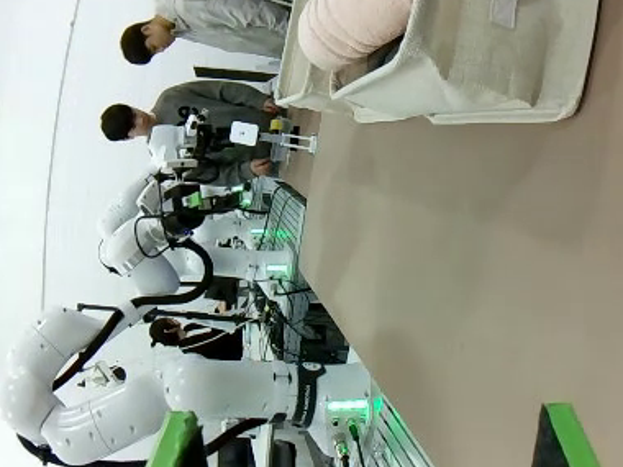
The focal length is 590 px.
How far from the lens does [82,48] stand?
480.7 cm

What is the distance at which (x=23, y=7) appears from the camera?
4.456 m

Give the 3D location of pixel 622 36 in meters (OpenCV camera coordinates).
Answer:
(0.195, -0.130, 0.330)

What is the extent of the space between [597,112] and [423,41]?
0.409 feet

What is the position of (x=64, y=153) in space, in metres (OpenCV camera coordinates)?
(-2.139, -0.710, 4.815)

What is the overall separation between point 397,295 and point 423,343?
0.102 metres

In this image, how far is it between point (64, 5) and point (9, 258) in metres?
2.179

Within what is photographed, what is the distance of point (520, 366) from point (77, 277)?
4979mm

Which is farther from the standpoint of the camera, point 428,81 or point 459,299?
point 459,299

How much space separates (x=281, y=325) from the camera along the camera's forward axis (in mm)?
2414

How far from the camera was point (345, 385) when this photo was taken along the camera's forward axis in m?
1.130

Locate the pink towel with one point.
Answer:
(359, 2)

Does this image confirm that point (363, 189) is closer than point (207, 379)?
Yes

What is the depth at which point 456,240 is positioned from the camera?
535mm

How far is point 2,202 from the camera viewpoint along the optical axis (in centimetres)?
452.4

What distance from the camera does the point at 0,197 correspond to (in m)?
4.519

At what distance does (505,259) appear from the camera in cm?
44.5

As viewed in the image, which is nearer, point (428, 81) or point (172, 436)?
point (172, 436)
